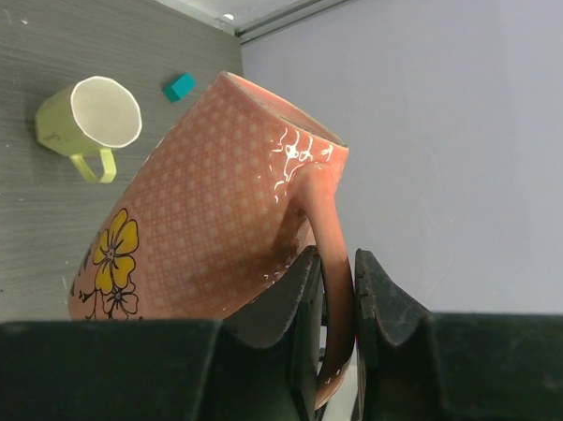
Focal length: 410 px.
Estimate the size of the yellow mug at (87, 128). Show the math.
Actual span ≈ 10.8 cm
Edges: (66, 155), (122, 86)
Apparent span = sqrt((122 - 66)^2 + (155 - 86)^2) = 89 px
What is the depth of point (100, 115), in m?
0.492
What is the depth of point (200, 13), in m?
0.765
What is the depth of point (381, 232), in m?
0.750
